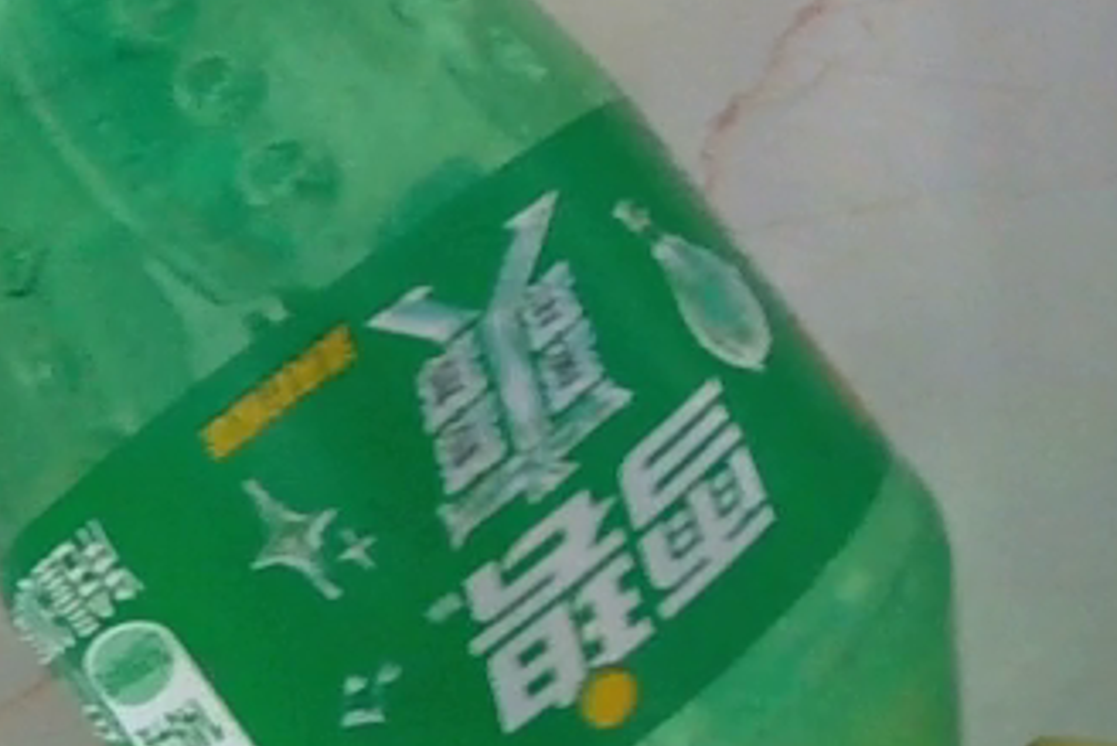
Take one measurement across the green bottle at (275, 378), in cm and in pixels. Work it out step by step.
True size ≈ 5.1 cm
Edges: (1, 581), (634, 113)
Apparent size = √((634 - 1)² + (581 - 113)²) = 787 px
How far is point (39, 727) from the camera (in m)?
0.133
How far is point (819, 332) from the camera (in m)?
0.137
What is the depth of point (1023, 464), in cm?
13.6
